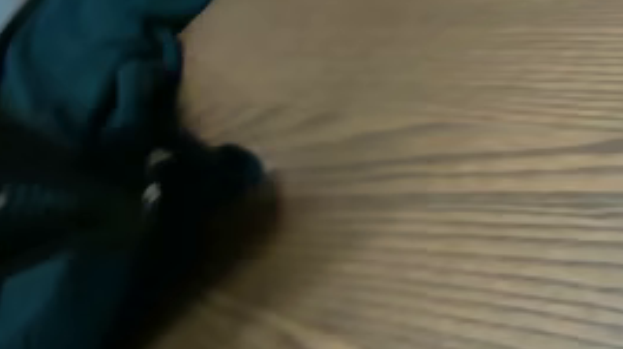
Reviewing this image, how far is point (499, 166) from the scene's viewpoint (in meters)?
0.35

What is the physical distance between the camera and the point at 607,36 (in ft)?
1.12

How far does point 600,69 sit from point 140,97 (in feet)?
1.08

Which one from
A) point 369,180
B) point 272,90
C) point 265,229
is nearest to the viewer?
point 369,180

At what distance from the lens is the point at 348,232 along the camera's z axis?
0.39 meters

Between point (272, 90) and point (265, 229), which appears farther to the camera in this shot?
point (272, 90)

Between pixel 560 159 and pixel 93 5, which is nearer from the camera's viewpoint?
pixel 560 159

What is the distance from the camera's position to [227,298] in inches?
16.87

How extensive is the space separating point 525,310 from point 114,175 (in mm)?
177

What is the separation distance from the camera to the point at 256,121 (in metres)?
0.49

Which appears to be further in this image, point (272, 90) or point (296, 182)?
point (272, 90)

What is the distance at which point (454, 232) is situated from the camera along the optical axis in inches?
13.68

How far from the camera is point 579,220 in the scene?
1.009 feet

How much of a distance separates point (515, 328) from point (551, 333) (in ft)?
0.05

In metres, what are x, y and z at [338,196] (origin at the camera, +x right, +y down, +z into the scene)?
(0.016, 0.012, 0.409)

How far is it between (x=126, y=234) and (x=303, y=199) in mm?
119

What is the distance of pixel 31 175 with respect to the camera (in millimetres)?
295

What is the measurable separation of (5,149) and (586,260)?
0.22 m

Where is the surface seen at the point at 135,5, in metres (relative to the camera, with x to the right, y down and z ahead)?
(-0.134, -0.131, 0.635)

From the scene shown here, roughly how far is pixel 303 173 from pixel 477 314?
15.1 cm

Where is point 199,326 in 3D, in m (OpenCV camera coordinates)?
(-0.060, 0.085, 0.432)

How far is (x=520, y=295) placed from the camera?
0.31m

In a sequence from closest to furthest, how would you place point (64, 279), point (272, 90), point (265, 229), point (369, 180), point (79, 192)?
point (79, 192)
point (64, 279)
point (369, 180)
point (265, 229)
point (272, 90)
